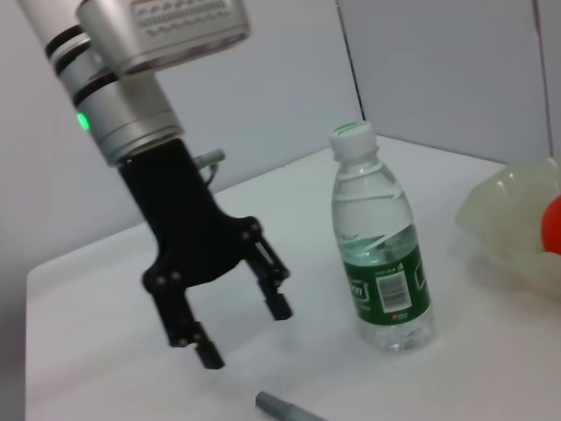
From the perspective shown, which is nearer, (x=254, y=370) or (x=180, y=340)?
(x=180, y=340)

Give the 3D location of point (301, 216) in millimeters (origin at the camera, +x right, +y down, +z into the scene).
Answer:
(27, 9, 735)

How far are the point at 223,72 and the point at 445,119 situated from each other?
0.347m

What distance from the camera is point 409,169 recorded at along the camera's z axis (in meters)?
0.780

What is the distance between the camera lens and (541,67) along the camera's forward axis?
0.595 m

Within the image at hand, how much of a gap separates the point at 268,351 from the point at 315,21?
60.9 cm

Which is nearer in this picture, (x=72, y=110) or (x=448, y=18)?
(x=448, y=18)

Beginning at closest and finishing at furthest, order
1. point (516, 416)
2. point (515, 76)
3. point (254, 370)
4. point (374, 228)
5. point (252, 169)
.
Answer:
point (516, 416)
point (374, 228)
point (254, 370)
point (515, 76)
point (252, 169)

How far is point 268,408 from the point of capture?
0.406 m

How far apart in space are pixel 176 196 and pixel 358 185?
128 mm

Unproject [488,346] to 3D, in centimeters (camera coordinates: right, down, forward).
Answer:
(15.4, 10.1, 41.5)

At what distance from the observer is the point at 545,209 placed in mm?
486

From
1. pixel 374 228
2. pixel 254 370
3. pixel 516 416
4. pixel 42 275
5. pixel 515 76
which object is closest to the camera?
pixel 516 416

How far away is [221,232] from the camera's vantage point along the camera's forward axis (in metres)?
0.378

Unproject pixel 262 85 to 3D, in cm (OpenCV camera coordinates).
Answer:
(-2.9, -20.3, 91.0)

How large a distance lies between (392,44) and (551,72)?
0.283m

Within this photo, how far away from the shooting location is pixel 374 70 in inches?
35.35

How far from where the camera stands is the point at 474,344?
0.420 metres

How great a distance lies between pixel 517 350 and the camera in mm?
402

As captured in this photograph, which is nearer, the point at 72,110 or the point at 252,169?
the point at 72,110

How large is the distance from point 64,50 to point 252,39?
580 mm

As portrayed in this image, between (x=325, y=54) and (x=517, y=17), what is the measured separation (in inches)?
15.15

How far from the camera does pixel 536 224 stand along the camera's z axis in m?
0.525
